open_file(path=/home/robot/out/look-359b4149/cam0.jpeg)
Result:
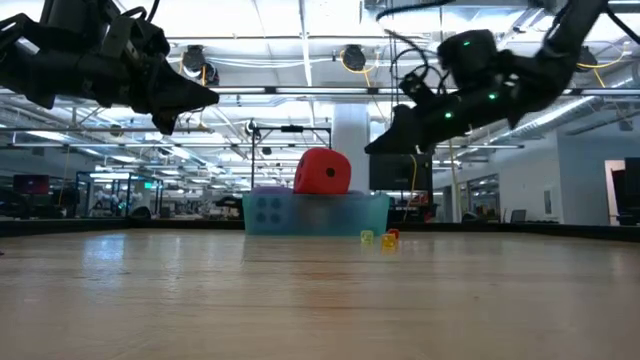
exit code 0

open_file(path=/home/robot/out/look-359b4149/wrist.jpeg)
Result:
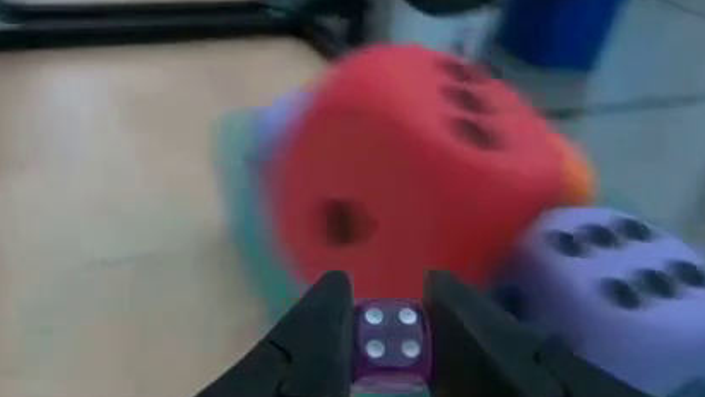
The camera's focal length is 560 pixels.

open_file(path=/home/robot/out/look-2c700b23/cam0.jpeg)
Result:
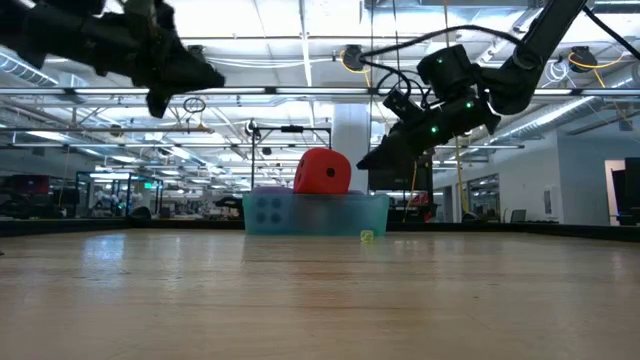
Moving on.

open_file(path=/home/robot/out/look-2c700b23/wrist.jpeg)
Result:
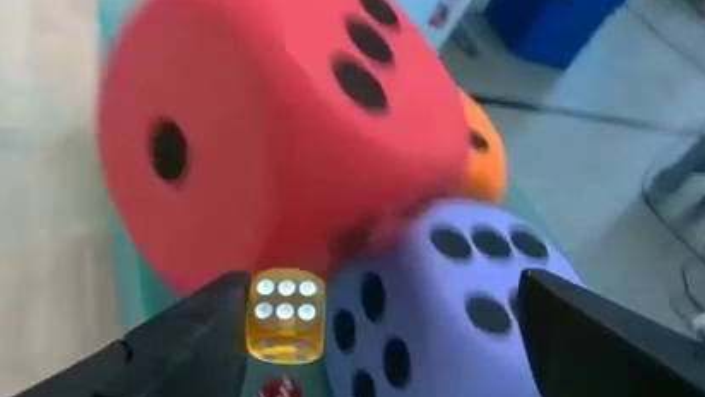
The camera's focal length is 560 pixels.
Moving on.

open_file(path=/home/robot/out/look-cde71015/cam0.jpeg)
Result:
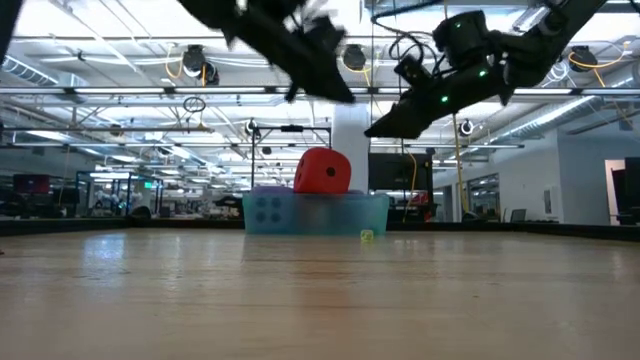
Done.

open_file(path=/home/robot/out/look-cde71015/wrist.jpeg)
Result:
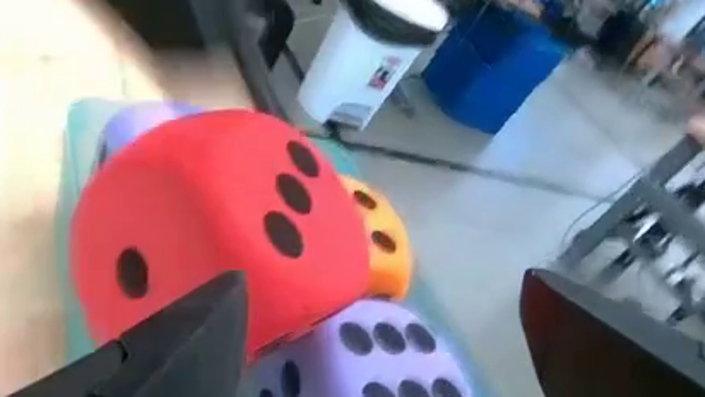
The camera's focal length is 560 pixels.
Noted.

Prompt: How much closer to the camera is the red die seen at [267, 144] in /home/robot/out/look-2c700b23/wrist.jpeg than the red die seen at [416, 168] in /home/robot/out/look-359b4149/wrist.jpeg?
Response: 4.2 cm

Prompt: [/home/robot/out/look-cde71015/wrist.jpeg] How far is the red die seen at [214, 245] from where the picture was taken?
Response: about 16.2 cm

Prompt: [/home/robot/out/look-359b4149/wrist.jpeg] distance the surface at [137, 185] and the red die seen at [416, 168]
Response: about 26.1 cm

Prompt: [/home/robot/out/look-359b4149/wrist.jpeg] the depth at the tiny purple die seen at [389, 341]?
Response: about 9.6 cm

